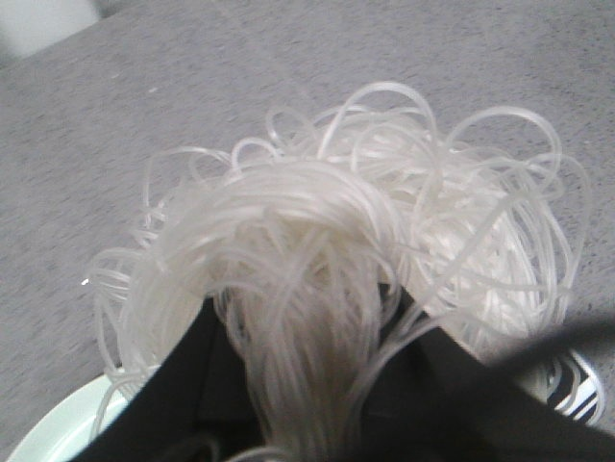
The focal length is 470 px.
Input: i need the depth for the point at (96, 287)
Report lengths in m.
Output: The depth is 0.314 meters.
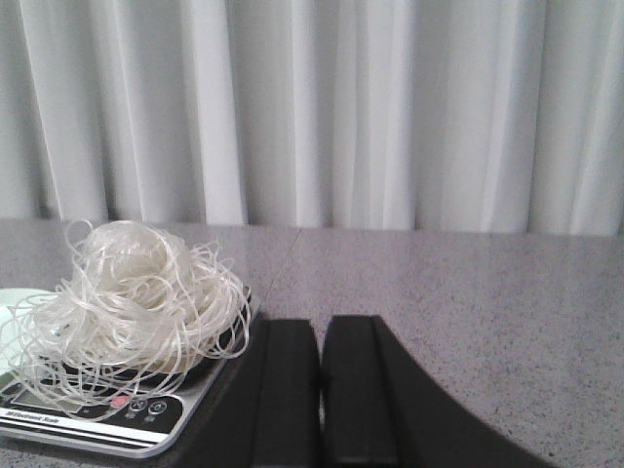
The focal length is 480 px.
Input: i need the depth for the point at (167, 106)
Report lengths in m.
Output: The depth is 0.745 meters.
